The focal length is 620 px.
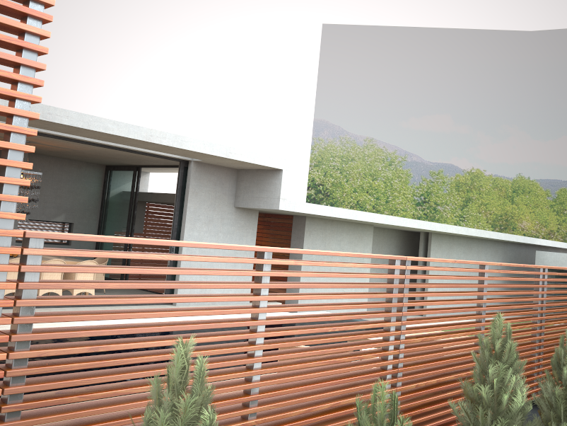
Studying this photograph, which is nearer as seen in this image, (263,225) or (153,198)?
(153,198)

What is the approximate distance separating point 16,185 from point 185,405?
4.51ft

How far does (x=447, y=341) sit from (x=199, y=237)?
8.66m

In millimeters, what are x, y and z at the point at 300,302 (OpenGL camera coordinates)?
(476, -2430, -17261)

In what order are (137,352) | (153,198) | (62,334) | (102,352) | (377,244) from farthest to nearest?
1. (377,244)
2. (153,198)
3. (102,352)
4. (137,352)
5. (62,334)

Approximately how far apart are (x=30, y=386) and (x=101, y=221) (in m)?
15.2

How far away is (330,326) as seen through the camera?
5116 mm

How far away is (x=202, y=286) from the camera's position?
4039 millimetres

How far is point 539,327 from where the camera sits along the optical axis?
851 centimetres

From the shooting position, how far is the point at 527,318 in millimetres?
8108

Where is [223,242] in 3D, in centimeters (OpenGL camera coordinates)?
(-143, -69, -1505)

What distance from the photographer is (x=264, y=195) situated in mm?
14558

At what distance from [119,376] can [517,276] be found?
27320 millimetres

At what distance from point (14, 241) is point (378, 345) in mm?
12364

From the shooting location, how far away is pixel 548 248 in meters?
31.1

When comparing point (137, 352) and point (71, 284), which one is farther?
point (137, 352)

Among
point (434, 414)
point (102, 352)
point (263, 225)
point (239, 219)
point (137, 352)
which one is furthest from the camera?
point (263, 225)

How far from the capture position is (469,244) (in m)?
24.7

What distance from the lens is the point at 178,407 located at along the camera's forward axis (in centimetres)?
285

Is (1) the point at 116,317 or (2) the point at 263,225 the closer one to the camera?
(1) the point at 116,317

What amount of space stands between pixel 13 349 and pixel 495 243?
25401 mm

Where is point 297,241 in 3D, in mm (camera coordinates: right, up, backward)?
(384, -785, -17384)

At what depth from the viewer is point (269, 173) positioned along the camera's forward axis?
1453 cm
